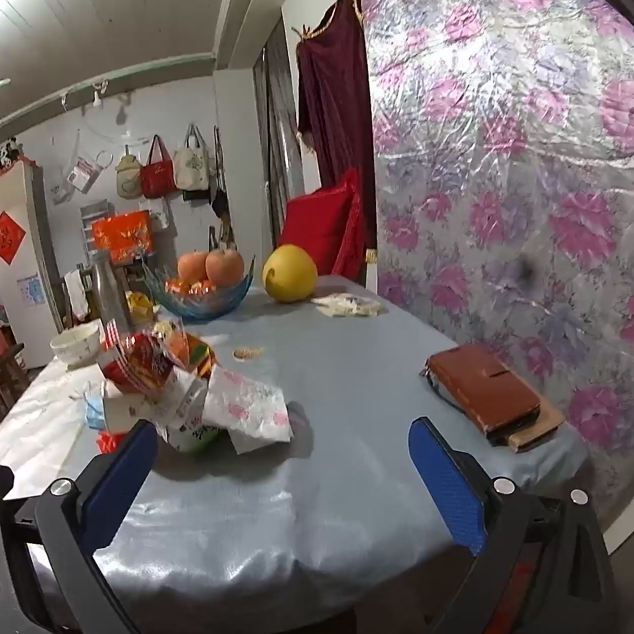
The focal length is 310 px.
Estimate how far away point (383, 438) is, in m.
0.310
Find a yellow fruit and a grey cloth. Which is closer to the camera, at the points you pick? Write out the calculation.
Yellow fruit: pixel (290, 269), depth ≈ 70.9 cm
Grey cloth: pixel (268, 540), depth ≈ 21.6 cm
Depths: 21.6 < 70.9
Closer to the camera: grey cloth
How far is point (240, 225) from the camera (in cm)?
257.9
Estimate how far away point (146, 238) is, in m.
2.186
